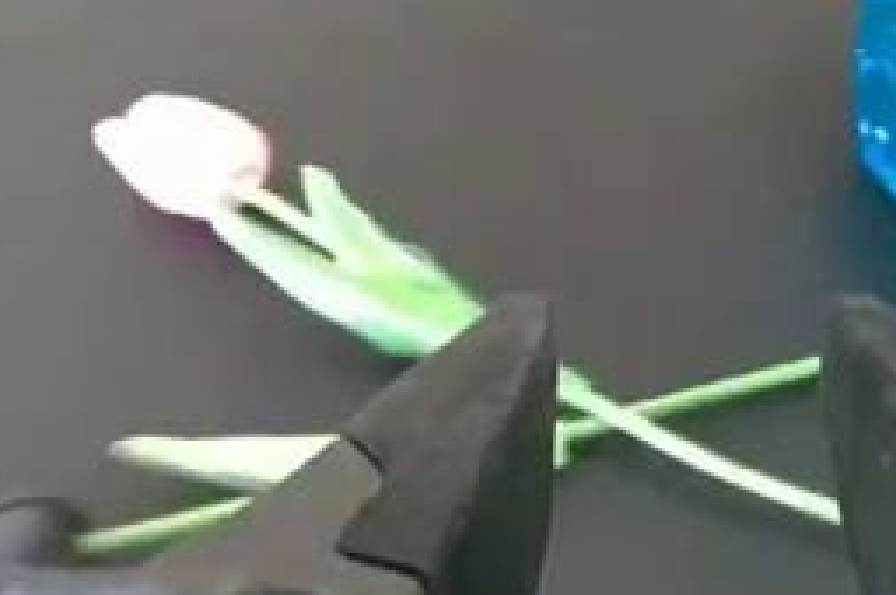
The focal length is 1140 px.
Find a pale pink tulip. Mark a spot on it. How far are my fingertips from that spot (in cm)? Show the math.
Where the fingertips would meet: pixel (704, 355), depth ≈ 11.0 cm
Pale pink tulip: pixel (187, 155), depth ≈ 31.7 cm
Ahead = object depth − fingertip depth = 31.7 − 11.0 = 20.7 cm
Right of the fingertips ≈ -12.5 cm
Down from the fingertips ≈ -1.9 cm
Total distance = √(ahead² + right² + down²) = √(20.7² + (-12.5)² + (-1.9)²) = 24.3 cm
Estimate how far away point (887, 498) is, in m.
0.088
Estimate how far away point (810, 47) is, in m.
0.400
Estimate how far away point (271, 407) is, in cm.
28.9
